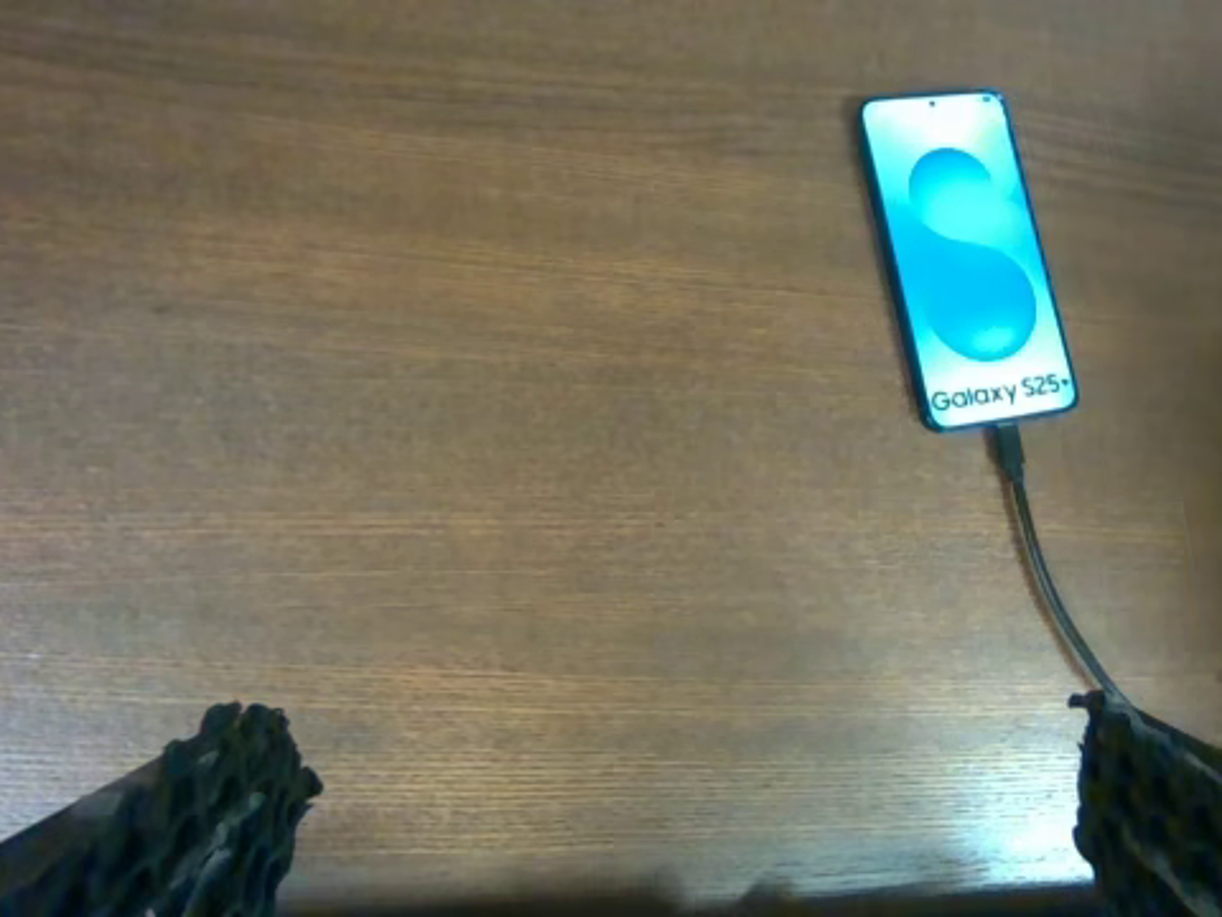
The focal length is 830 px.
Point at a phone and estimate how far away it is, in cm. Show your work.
Location: (991, 368)
Edge pixels: (926, 94), (1003, 419)
Size in the image = sqrt((1003 - 926)**2 + (419 - 94)**2) = 334 px
Real size ~ 15.6 cm
Distance from the camera = focal length * real size / size in the image = 830 * 15.6 / 334 = 38.8 cm
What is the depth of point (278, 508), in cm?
30.8
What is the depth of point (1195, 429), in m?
0.392
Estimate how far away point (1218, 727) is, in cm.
36.8
